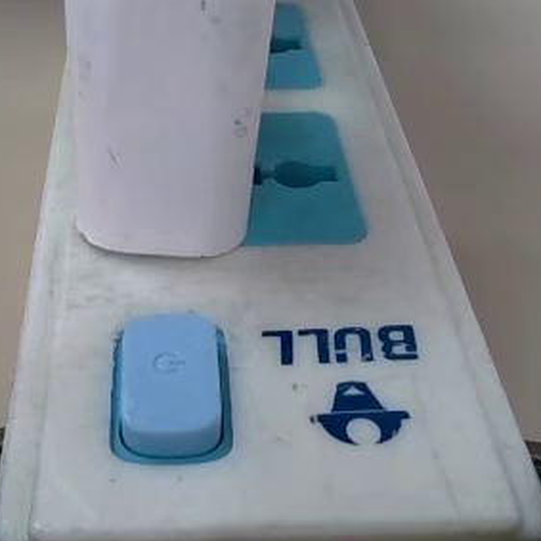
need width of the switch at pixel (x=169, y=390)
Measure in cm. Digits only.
1.2
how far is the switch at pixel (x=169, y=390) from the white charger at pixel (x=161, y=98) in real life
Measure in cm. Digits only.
3.1
